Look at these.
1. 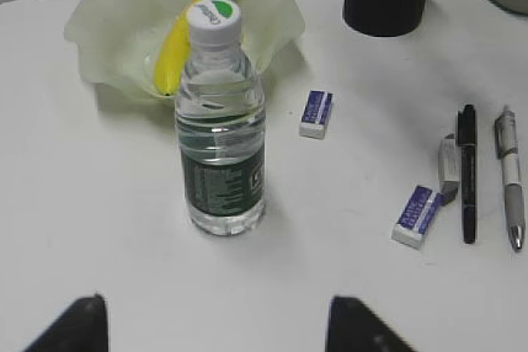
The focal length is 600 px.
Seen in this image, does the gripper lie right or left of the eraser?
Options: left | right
left
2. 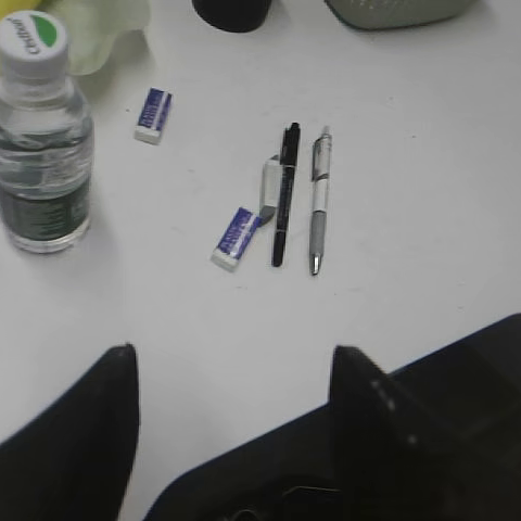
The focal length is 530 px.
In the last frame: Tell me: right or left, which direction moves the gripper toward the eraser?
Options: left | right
left
